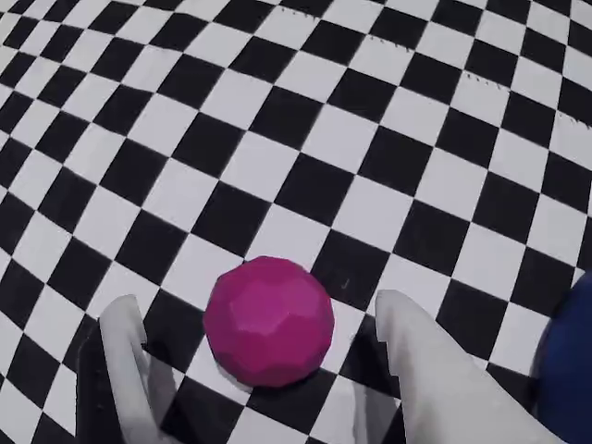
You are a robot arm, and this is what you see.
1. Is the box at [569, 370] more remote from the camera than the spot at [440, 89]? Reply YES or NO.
NO.
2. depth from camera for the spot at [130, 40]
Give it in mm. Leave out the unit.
188
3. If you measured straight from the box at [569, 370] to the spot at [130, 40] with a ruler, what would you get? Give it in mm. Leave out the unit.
202
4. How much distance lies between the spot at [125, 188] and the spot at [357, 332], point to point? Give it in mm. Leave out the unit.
92
